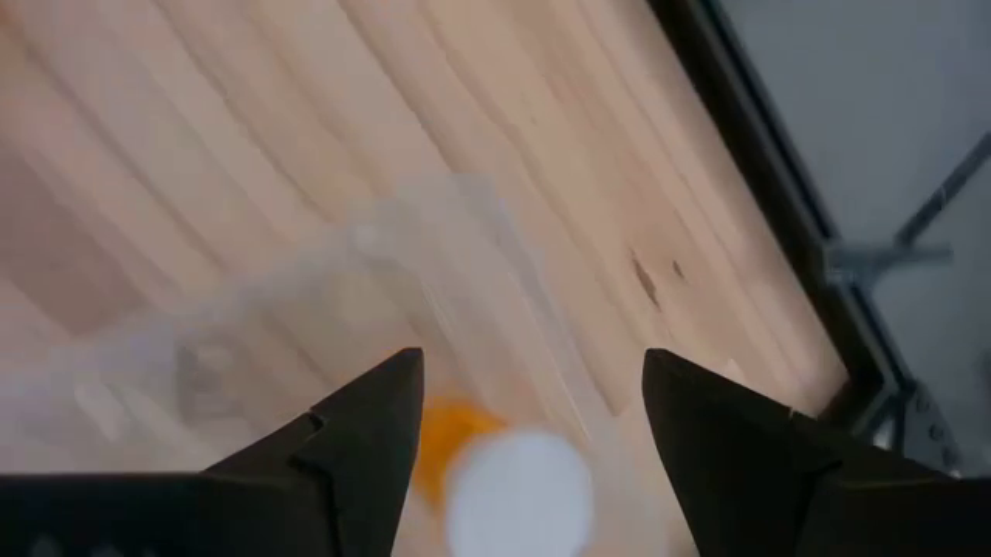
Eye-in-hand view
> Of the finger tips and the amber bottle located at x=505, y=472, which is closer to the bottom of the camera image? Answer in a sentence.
The amber bottle located at x=505, y=472 is closer to the bottom edge than the finger tips.
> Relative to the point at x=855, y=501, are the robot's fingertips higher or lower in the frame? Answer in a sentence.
The robot's fingertips are higher in the frame.
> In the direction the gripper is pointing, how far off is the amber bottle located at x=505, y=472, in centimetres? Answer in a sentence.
The approach-axis offset between the TCP and the amber bottle located at x=505, y=472 is 2.0 centimetres.
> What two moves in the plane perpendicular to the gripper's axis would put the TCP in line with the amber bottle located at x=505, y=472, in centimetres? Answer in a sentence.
Aligning the claw with the amber bottle located at x=505, y=472 in gripper coordinates takes 0.7 centimetres to the left and 4.6 centimetres down.
